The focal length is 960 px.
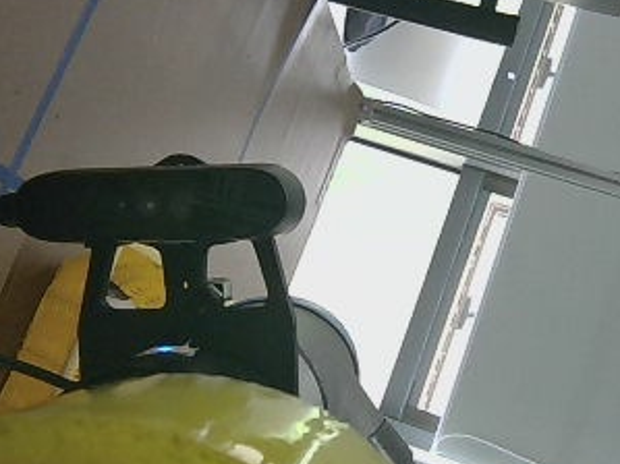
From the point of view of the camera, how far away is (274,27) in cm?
104.5

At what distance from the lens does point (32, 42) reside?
648 millimetres

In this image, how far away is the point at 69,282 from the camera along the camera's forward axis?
29.45 inches

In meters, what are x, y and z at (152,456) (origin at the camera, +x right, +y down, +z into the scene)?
(-0.026, 0.038, 0.167)

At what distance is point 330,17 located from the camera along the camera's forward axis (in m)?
1.22

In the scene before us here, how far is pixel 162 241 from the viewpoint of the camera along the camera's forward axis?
314mm

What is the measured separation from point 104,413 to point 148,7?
2.117 ft

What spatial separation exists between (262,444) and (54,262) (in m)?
0.62

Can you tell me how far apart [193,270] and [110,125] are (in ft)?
1.54

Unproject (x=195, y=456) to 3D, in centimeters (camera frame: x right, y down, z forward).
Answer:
(-1.9, 3.8, 16.7)

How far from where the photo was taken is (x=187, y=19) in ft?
2.78

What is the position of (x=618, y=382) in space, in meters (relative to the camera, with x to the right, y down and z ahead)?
(0.769, 0.375, 2.345)

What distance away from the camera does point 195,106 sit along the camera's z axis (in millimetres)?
919

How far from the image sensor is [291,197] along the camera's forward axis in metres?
0.31

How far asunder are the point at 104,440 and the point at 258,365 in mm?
181

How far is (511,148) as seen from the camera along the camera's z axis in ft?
4.97

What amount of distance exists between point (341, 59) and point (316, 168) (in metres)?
0.16
